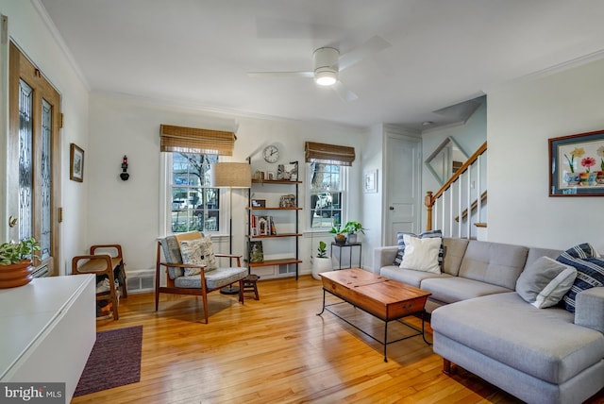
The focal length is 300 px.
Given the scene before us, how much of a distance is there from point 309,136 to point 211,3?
307 cm

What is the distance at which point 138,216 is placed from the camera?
3855mm

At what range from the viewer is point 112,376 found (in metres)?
2.08

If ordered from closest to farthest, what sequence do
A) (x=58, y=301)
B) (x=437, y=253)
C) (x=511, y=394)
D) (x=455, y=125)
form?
1. (x=58, y=301)
2. (x=511, y=394)
3. (x=437, y=253)
4. (x=455, y=125)

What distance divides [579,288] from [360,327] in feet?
5.62

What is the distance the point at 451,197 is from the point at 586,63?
1756mm

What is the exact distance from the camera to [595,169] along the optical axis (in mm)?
2656

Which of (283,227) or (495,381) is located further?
(283,227)

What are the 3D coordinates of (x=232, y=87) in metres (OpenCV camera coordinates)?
(-0.80, -1.33, 3.46)

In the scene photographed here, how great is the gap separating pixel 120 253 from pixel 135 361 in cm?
182

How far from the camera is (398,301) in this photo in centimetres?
234

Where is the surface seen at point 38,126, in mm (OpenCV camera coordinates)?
(-1982, -571, 2246)

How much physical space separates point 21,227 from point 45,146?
847 mm

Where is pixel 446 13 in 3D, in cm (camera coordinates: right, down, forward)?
(100, -131, 207)

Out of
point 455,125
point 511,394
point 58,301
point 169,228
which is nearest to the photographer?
point 58,301

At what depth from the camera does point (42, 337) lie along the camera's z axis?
1.09m

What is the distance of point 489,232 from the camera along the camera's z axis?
3.43 m

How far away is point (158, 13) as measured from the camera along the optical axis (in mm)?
2105

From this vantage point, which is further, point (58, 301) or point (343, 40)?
point (343, 40)

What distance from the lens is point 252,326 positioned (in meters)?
2.93

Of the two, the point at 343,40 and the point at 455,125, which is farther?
the point at 455,125

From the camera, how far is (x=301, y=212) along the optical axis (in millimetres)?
4914

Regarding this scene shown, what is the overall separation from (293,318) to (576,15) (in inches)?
133
